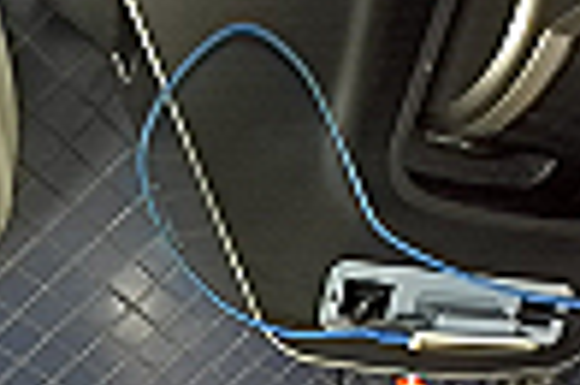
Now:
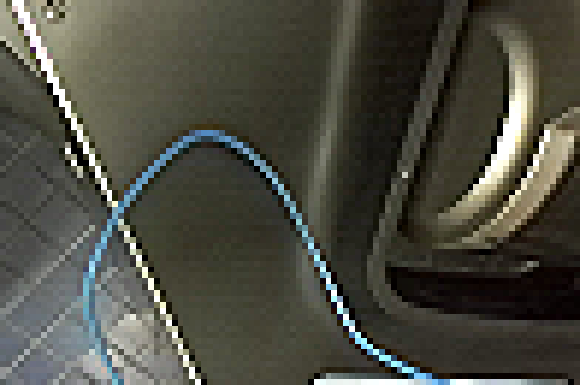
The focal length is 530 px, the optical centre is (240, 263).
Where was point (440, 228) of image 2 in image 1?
[454, 114]
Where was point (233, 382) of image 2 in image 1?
[265, 262]
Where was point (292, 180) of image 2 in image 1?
[322, 73]
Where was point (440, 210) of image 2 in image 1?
[455, 97]
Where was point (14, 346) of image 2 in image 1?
[54, 263]
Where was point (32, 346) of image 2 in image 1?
[71, 263]
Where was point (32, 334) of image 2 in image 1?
[71, 252]
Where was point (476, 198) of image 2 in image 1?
[487, 81]
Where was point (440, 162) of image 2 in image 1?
[457, 54]
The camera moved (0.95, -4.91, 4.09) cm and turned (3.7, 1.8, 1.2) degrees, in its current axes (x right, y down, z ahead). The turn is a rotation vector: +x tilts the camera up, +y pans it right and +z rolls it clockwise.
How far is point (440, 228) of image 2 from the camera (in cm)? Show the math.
Match in image 1: (454, 114)
Lens distortion: small
Without the rotation = (454, 114) rotated by (-3.7, -1.8, -1.2) degrees = (429, 148)
Parallax in y = 148 - 228 = -80 px
Pixels from centre = 148 - 263 = -115 px
Depth = (focal length * move down - pixels from centre * move ahead) / parallax = (530 * (-4.91) - (-115) * 4.09) / (-80) = (-2602.3 - (-470.35)) / (-80) = -2131.95 / (-80) = 26.6 cm
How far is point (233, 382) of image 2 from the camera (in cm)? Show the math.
Match in image 1: (265, 262)
Lens distortion: small
Without the rotation = (265, 262) rotated by (-3.7, -1.8, -1.2) degrees = (249, 296)
Parallax in y = 296 - 382 = -86 px
Pixels from centre = 296 - 263 = 33 px
Depth = (focal length * move down - pixels from centre * move ahead) / parallax = (530 * (-4.91) - 33 * 4.09) / (-86) = (-2602.3 - 134.97) / (-86) = -2737.27 / (-86) = 31.8 cm
